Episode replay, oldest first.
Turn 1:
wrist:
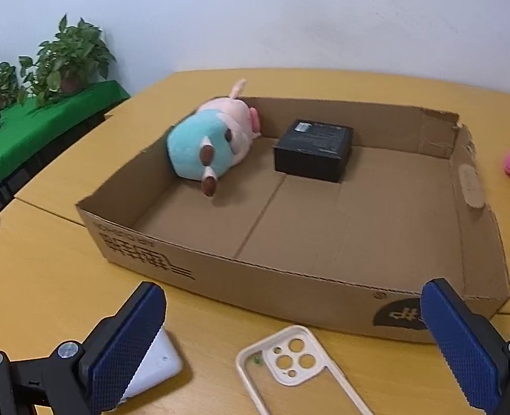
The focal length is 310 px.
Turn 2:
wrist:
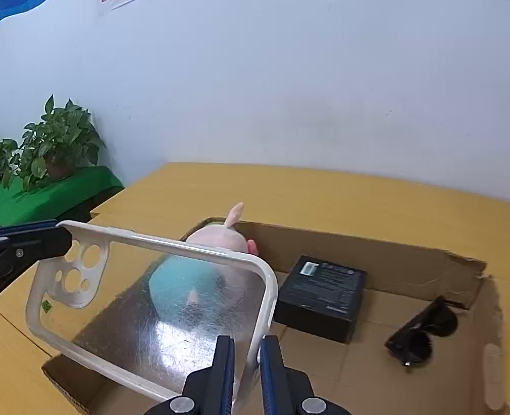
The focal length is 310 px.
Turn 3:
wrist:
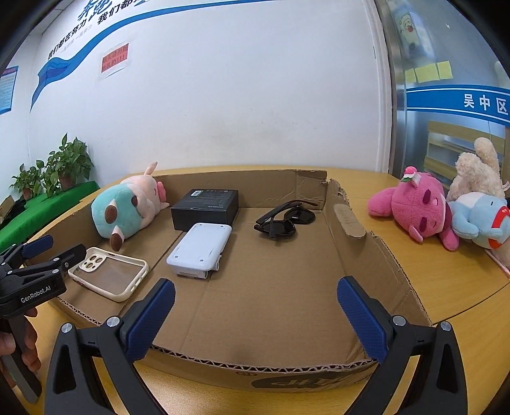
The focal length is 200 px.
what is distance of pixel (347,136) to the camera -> 74.2 centimeters.
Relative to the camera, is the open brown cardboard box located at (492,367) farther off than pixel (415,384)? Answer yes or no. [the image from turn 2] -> No.
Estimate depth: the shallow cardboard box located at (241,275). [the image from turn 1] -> 25.0 centimeters.
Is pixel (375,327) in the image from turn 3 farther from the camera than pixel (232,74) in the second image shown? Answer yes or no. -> No.
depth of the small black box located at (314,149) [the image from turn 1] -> 41.9 centimeters.
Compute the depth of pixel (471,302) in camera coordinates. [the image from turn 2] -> 34.7 centimeters.
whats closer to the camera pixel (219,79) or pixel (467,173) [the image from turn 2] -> Pixel (467,173).
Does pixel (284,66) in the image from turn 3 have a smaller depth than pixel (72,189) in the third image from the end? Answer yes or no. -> No.
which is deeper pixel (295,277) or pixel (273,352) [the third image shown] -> Pixel (295,277).
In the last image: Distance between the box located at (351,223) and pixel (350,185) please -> 43.2 centimeters.
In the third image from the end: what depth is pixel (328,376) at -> 23.2 centimeters.
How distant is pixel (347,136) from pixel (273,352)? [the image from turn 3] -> 87.2 centimeters.
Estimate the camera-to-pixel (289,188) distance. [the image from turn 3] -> 37.8 centimeters.
